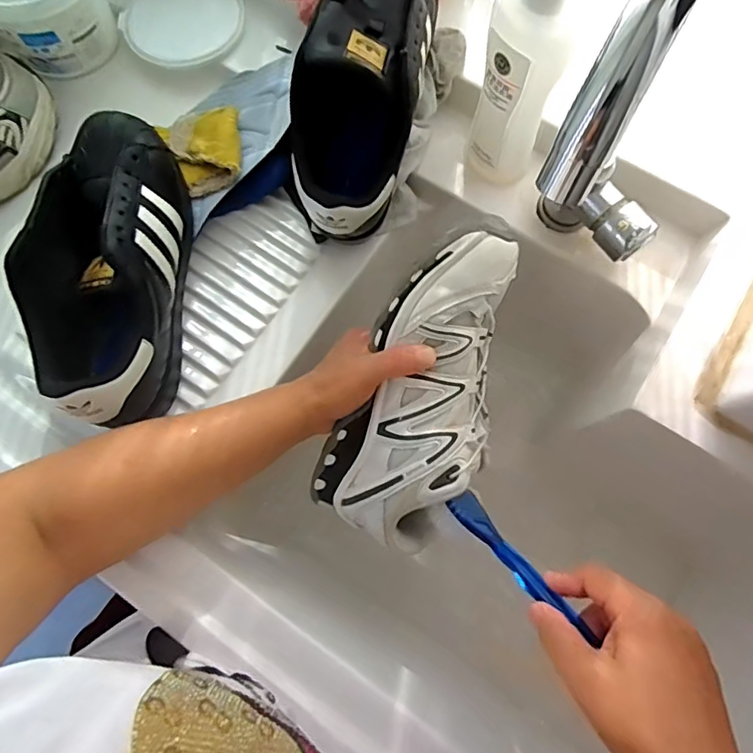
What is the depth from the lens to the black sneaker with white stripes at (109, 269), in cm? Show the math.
Edge pixels: (115, 110), (89, 423)
Actual span parallel to the image plane ≈ 25.4 cm
Span in the image = √((115 − 89)² + (423 − 110)²) = 314 px
Focal length ≈ 530 px
Distance from the camera = focal length × actual span / span in the image = 530 × 25.4 / 314 = 42.9 cm
